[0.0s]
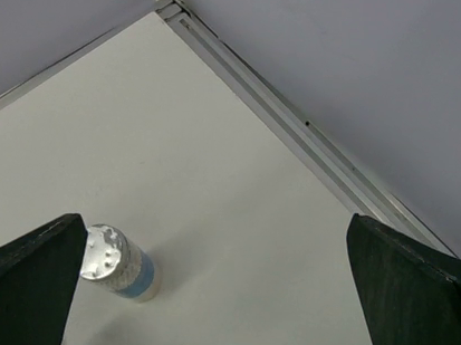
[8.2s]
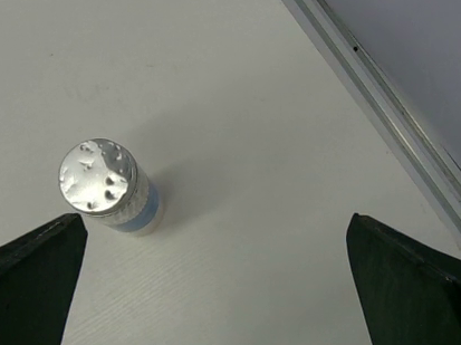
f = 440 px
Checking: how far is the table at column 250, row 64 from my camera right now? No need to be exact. 51 cm
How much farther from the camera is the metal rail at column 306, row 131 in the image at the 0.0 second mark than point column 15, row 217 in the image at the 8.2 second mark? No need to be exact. 21 cm
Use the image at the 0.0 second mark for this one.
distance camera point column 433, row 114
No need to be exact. 45 cm
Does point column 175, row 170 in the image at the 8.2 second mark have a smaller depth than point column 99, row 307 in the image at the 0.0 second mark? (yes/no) Yes
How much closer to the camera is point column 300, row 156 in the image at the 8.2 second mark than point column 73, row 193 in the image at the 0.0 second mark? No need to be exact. 15 cm
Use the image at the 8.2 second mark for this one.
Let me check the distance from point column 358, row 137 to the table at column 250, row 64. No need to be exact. 15 cm
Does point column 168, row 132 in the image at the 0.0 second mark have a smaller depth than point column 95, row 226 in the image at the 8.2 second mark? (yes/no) No
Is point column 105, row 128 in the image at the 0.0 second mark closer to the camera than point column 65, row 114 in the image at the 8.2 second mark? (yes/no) No
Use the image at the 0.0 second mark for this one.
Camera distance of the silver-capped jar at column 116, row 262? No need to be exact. 43 cm
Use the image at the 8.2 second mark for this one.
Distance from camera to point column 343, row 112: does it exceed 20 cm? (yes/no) Yes
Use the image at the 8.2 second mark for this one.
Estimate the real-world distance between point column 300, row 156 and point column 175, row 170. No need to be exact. 14 cm
